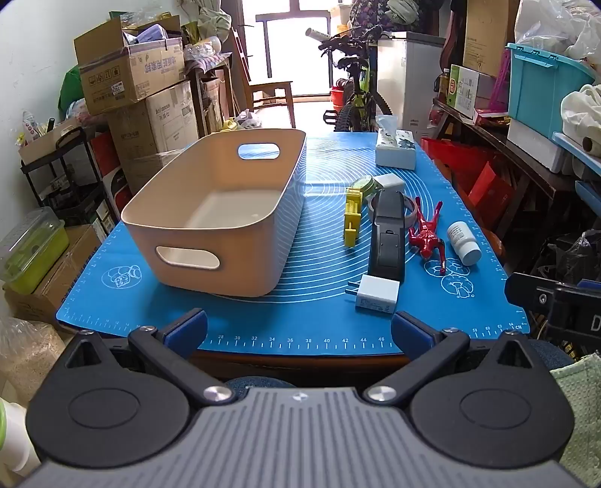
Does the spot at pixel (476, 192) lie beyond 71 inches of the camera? No.
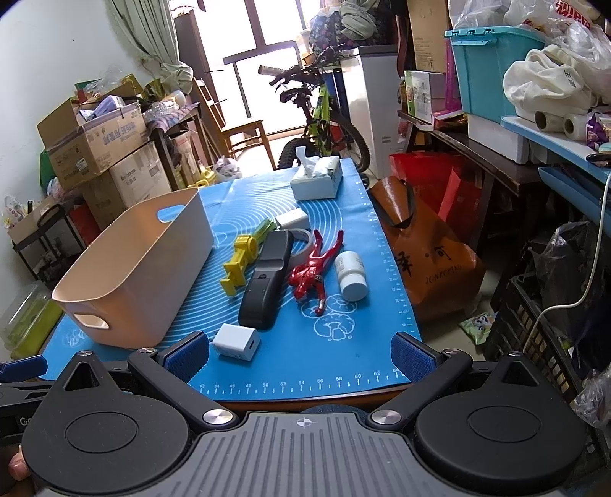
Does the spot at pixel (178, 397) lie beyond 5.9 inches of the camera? No.
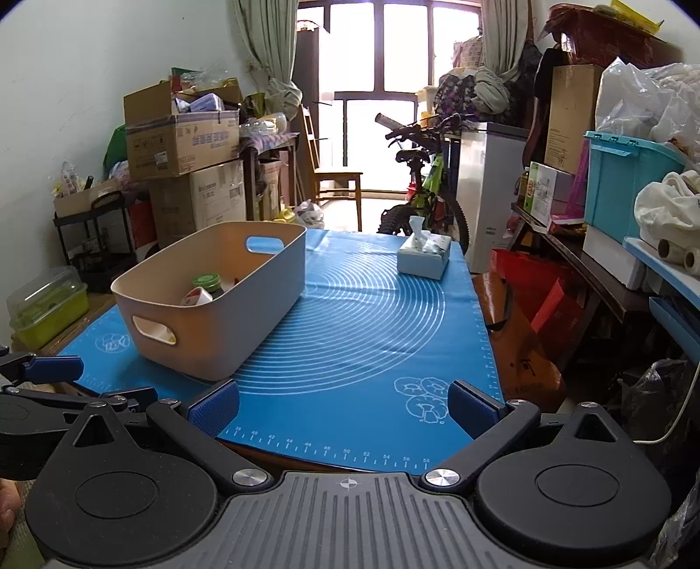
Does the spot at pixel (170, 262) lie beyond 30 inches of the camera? No.
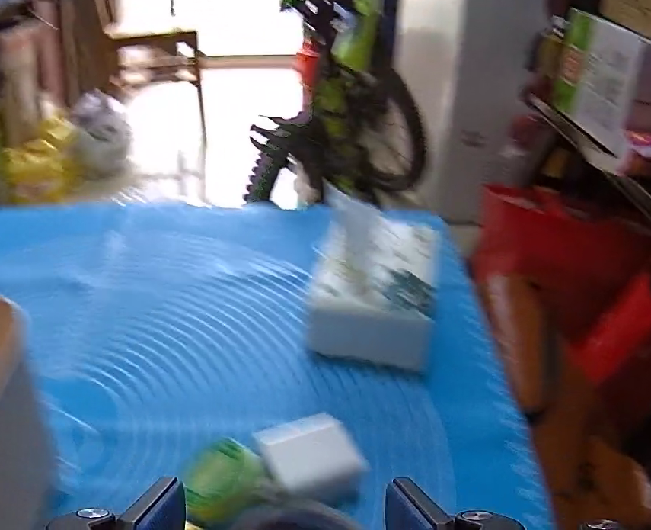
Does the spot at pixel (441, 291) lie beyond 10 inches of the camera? Yes.
